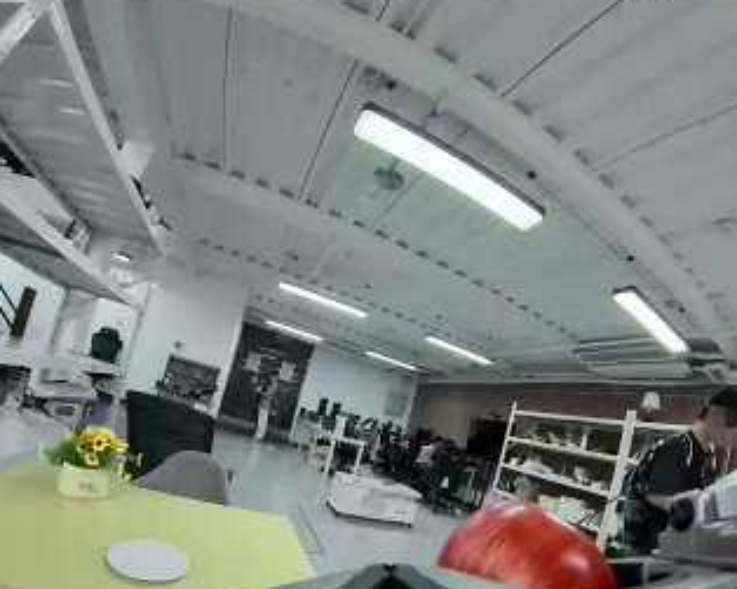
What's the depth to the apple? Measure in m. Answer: 0.10 meters
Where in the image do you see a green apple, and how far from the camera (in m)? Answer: There isn't a green apple in this view.
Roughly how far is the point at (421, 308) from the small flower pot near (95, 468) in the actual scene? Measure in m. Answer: 4.55 meters
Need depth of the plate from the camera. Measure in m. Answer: 0.46 meters
